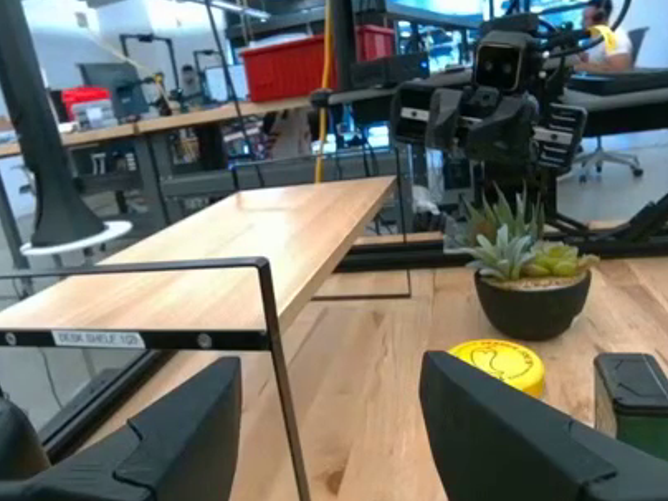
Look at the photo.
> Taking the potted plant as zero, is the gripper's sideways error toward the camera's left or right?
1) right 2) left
2
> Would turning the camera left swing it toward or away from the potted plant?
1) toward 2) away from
2
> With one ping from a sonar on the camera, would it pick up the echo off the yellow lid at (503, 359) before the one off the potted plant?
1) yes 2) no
1
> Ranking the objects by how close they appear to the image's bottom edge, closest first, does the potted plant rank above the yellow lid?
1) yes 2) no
2
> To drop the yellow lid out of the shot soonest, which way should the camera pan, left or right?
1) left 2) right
1
